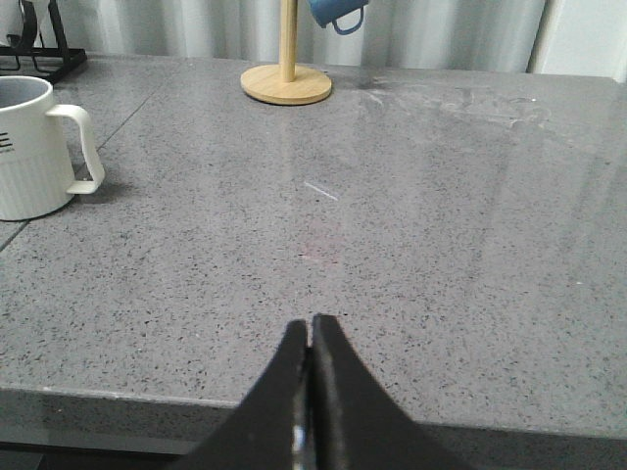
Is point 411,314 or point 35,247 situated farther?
point 35,247

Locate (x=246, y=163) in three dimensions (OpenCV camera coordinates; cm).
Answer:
(-6.6, -6.3, 50.0)

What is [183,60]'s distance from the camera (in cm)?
78.1

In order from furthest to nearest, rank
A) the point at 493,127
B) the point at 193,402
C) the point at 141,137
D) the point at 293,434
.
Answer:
the point at 493,127, the point at 141,137, the point at 193,402, the point at 293,434

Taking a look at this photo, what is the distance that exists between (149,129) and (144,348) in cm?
33.1

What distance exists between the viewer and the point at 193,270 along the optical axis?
35.8cm

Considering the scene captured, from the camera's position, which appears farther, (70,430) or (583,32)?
(583,32)

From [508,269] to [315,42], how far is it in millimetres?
560

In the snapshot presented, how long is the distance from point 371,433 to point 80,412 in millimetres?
264

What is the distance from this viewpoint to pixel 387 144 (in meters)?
0.546

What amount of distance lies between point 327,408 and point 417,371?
0.226 m

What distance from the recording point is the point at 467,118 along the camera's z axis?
61.6 cm

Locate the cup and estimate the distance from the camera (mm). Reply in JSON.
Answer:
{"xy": [29, 147], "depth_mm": 370}

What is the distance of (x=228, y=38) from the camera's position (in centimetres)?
80.2

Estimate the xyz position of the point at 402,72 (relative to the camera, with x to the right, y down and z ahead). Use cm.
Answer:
(14.4, -23.8, 76.3)

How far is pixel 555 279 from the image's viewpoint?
14.27 inches

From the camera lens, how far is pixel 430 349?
30.4cm

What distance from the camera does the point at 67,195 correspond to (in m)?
0.416
